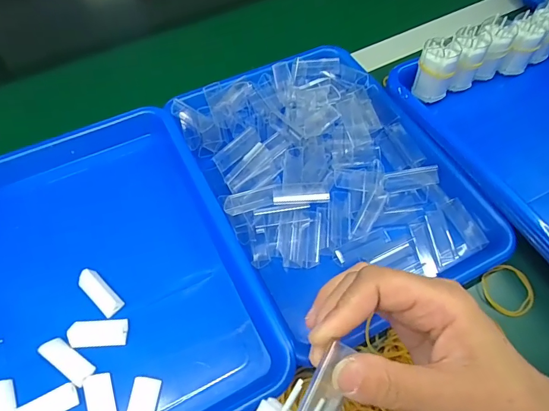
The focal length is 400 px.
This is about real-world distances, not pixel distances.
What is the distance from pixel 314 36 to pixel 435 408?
3.700ft

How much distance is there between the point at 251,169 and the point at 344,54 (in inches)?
7.94

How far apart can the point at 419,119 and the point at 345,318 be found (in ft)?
1.05

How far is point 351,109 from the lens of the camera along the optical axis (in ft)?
1.46

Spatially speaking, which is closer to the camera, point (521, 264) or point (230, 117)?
point (521, 264)

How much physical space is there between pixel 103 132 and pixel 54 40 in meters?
2.09

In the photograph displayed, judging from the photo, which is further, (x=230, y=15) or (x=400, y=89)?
(x=230, y=15)

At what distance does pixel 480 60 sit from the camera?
458 mm

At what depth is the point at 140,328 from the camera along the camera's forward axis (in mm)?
351

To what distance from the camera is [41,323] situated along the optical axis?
0.36 metres

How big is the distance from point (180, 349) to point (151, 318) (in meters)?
0.04

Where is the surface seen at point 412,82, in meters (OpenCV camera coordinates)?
(0.163, -0.145, 0.474)

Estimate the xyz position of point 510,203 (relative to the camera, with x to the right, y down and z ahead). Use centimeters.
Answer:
(22.4, -0.2, 38.2)

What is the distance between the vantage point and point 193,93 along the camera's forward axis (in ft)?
1.53

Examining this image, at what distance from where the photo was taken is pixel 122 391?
323 millimetres

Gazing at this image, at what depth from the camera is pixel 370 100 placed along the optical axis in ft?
1.51

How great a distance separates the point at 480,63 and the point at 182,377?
45.5 centimetres

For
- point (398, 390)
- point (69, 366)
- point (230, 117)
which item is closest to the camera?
point (398, 390)

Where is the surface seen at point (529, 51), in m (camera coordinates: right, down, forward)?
(0.301, -0.182, 0.474)

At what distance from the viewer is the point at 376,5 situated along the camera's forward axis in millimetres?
1074

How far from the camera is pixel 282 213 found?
39.7 cm

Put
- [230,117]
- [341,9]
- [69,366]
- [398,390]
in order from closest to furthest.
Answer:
[398,390], [69,366], [230,117], [341,9]

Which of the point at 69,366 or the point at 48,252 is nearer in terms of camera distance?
the point at 69,366
